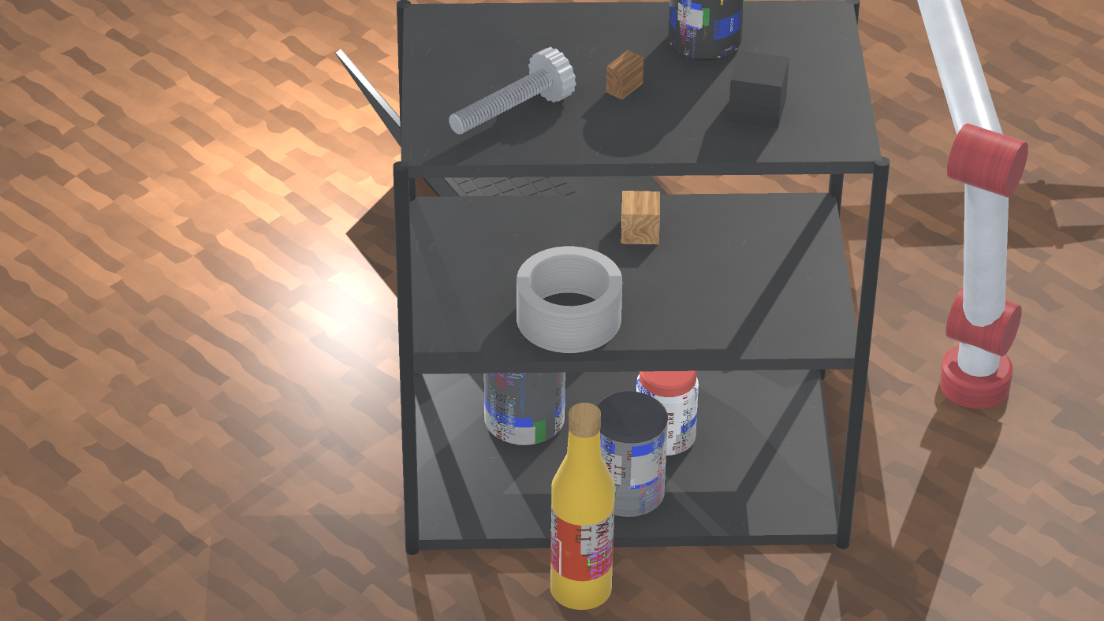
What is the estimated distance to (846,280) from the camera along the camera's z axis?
9.421 feet

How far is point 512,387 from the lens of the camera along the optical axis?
2.973 metres

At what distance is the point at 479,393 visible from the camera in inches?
121.65

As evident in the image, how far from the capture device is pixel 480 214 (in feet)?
9.656

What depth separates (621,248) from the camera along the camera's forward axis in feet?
9.531

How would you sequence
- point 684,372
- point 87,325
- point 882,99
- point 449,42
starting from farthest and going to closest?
point 882,99 → point 87,325 → point 684,372 → point 449,42

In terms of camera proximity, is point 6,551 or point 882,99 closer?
point 6,551

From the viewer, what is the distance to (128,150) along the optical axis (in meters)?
3.421

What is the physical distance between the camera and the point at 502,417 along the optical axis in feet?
9.863

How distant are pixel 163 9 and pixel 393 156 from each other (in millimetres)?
414

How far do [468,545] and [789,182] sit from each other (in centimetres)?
68.9

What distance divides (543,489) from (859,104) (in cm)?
54.7

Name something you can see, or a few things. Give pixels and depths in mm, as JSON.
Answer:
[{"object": "can", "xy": [634, 450], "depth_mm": 2888}, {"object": "block", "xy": [640, 217], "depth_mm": 2889}]

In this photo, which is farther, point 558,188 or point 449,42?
point 558,188

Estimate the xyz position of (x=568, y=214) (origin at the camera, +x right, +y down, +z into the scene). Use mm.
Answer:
(17, -95, 2944)

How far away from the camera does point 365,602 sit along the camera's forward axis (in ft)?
9.450

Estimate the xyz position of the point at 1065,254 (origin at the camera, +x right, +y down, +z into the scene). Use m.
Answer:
(0.570, -0.062, 3.293)

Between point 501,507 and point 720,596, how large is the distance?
9.46 inches
